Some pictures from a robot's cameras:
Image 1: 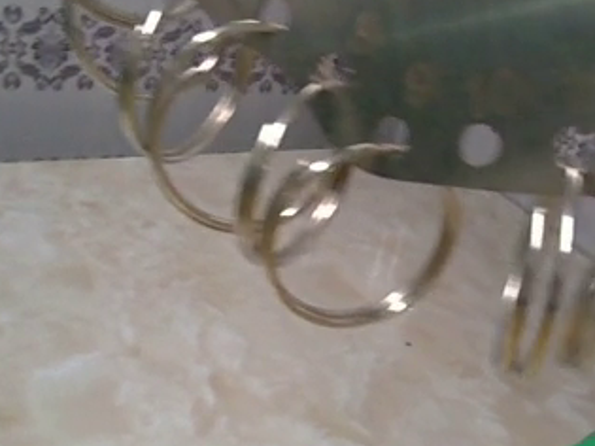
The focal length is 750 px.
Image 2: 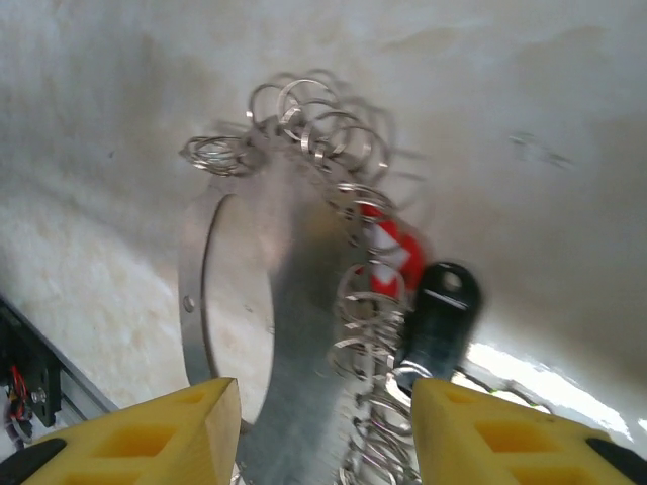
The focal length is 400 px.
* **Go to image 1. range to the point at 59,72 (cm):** 65.6
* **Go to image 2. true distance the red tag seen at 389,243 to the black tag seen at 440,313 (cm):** 2.8
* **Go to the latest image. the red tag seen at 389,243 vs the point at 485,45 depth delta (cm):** 2.4
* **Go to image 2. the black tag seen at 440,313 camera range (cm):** 12.7
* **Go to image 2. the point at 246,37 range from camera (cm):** 16.2
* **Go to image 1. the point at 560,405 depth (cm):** 46.9
